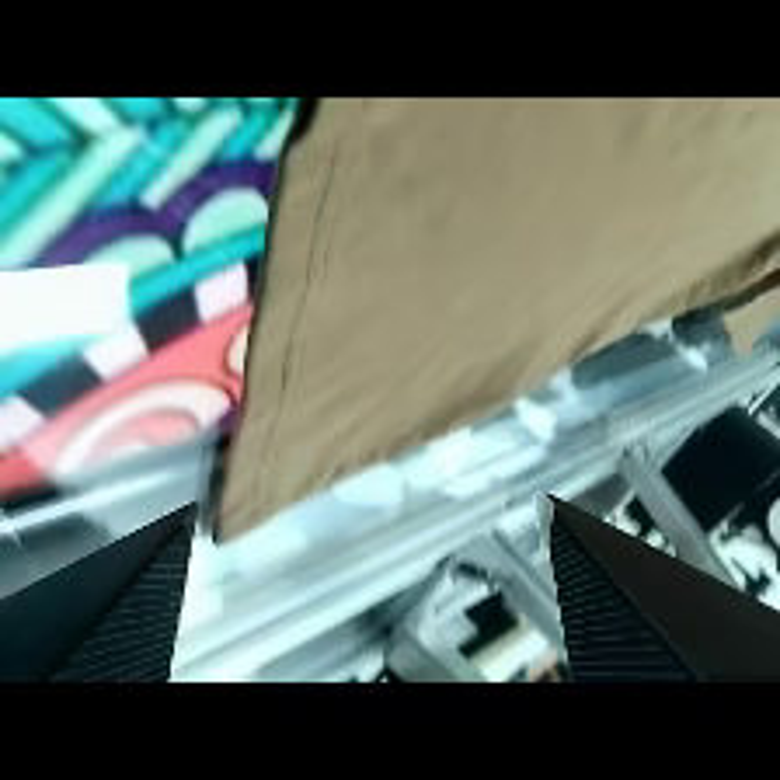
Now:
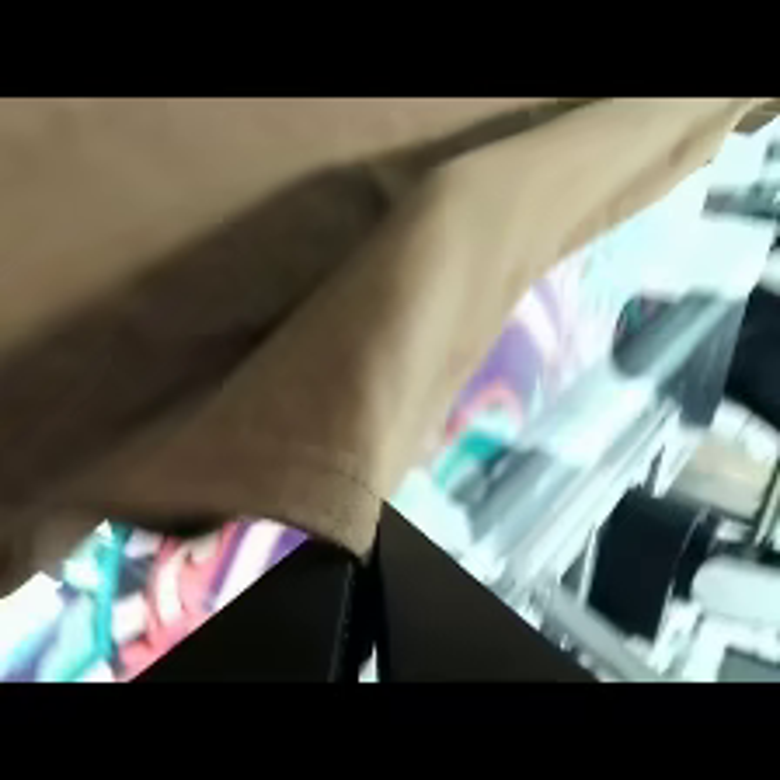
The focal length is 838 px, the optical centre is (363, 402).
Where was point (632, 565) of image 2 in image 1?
[708, 477]
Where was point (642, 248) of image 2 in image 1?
out of view
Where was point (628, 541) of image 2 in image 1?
[716, 452]
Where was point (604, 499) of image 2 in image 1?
[711, 402]
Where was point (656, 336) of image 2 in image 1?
out of view
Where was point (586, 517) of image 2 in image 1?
[691, 410]
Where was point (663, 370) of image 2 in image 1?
out of view
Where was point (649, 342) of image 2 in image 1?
out of view
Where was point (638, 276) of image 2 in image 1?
out of view
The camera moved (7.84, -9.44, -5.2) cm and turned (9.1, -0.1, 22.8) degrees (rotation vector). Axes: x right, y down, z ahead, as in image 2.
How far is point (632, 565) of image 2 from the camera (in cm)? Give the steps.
Match in image 1: (708, 477)
Lens distortion: small
Corrected for the turn = (708, 477) rotated by (-9.1, 0.1, -22.8) degrees = (743, 467)
Shift in x = 743 − 632 = 111 px
Pixels from centre = 743 − 363 = 380 px
Depth = (focal length × move right − pixels from centre × move ahead) / shift = (838 × 7.84 − 380 × (-5.2)) / 111 = (6569.92 − (-1976)) / 111 = 8545.92 / 111 = 77.0 cm
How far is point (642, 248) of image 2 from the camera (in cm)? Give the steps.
Match in image 1: out of view, so can't triangulate
Depth by eye ≈ 72.5 cm
